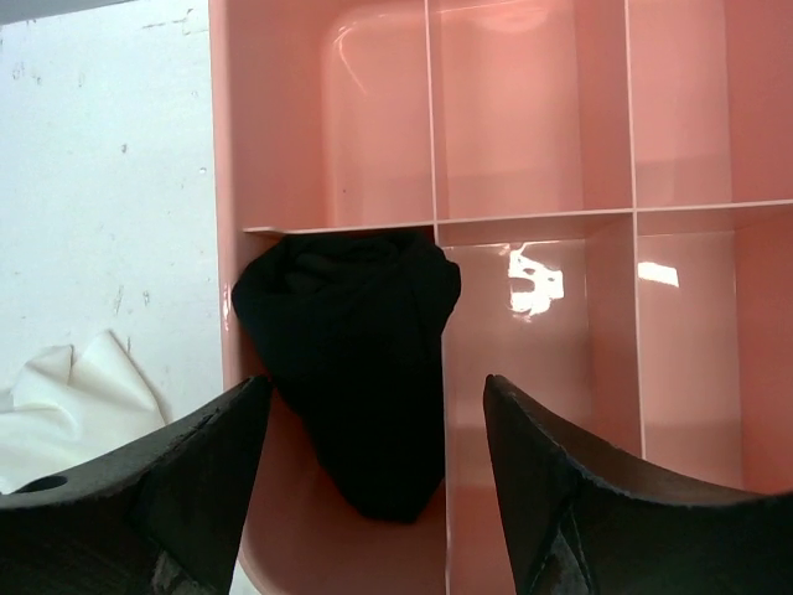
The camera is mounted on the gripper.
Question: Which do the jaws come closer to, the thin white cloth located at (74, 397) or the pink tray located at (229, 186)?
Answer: Closest is the pink tray.

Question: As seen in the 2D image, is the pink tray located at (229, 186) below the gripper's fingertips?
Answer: No.

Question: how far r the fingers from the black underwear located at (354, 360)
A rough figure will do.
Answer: My estimate: 0.01 meters.

